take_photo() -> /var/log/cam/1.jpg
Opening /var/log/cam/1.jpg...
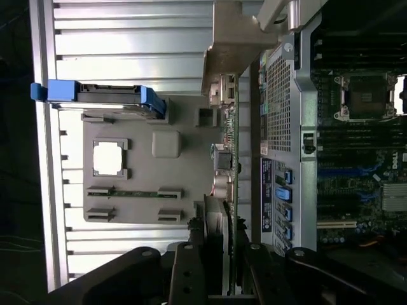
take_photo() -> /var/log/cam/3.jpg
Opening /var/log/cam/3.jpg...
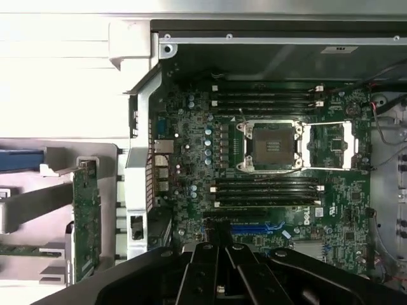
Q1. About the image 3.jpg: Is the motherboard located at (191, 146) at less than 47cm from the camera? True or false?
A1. true

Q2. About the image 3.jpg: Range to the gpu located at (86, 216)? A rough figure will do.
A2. 31cm

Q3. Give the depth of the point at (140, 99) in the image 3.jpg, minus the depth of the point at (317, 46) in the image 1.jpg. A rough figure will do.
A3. -15cm

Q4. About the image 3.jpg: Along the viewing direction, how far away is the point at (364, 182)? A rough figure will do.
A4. 36cm

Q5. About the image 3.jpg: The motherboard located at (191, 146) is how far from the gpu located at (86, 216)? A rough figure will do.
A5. 16cm

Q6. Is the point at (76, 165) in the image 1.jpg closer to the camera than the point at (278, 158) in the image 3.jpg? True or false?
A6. false

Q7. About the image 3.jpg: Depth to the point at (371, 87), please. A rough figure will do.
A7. 36cm

